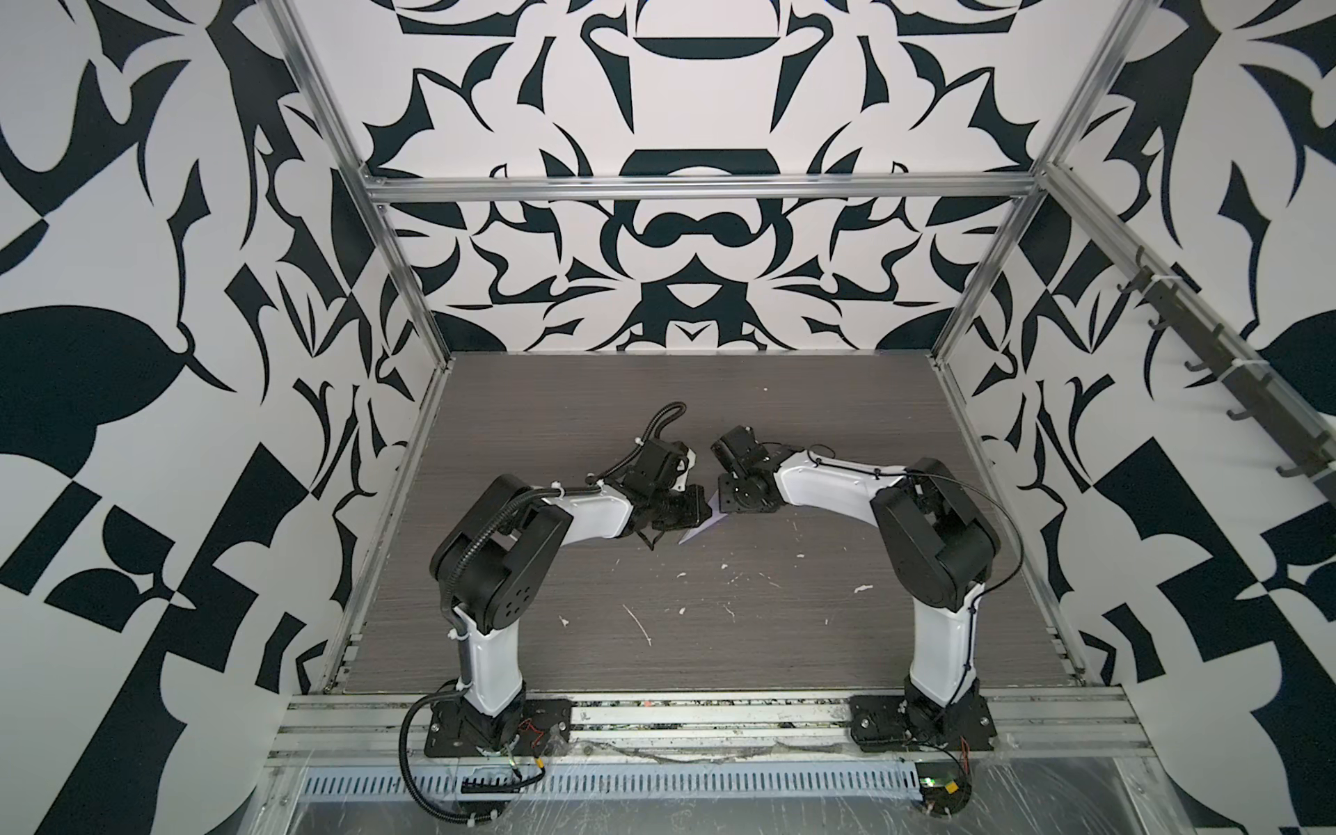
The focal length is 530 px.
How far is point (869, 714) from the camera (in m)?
0.758
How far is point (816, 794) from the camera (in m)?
0.708
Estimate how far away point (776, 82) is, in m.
0.844
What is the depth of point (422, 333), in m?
1.198
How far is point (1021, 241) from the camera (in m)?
1.025
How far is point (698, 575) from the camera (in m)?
0.906
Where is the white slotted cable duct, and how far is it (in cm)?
(328, 785), 71.0 cm
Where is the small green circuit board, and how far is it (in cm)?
(946, 788), 71.6 cm
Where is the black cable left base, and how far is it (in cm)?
(456, 684), 58.9 cm
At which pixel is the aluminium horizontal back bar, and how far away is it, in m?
(379, 188), 0.940 m
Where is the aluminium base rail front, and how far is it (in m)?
(1096, 728), 0.774 m
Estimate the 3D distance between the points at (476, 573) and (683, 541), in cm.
49.4
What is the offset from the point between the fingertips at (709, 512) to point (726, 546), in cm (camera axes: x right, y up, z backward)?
2.9, -5.7, 1.6
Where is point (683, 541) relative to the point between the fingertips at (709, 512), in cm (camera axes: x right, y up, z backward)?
-4.7, -4.7, 1.8
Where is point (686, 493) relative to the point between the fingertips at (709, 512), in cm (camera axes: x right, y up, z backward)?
-4.4, 4.8, 8.4
